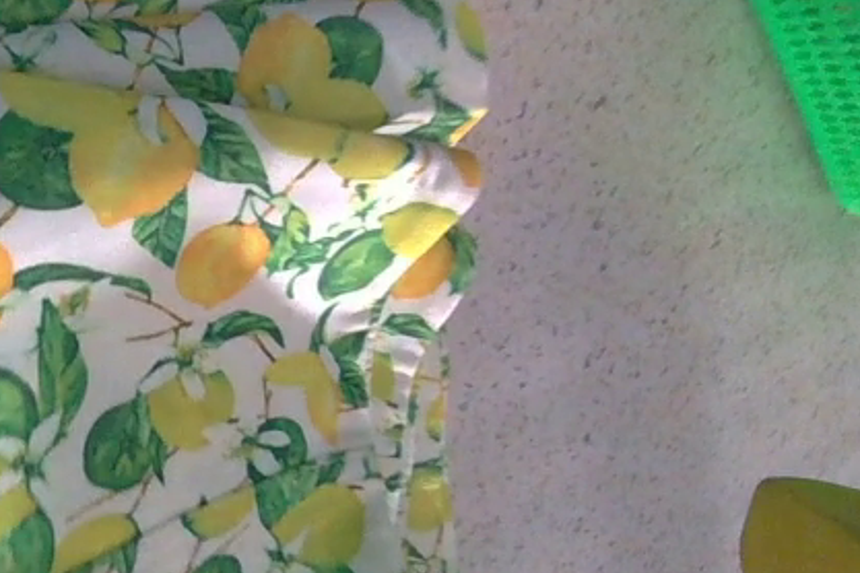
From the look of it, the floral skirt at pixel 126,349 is 164 mm from the camera.
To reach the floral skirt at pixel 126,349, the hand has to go left.
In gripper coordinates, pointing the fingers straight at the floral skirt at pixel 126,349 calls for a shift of 44 mm to the left and 24 mm down.
